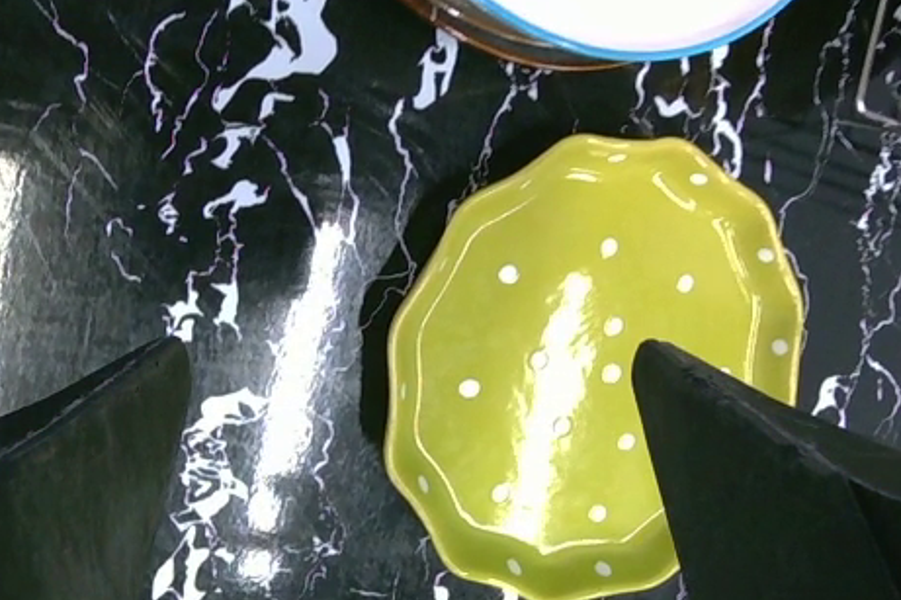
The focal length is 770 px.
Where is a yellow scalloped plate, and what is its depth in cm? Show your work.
Pixel: (616, 243)
Opposite edges: (447, 564), (719, 168)
Span in the image = √((719 - 447)² + (564 - 168)²) = 480 px
Physical span ≈ 19.2 cm
Depth = focal length × physical span / span in the image = 770 × 19.2 / 480 = 30.8 cm
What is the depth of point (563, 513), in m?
0.325
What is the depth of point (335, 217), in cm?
28.3
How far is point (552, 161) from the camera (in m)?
0.286
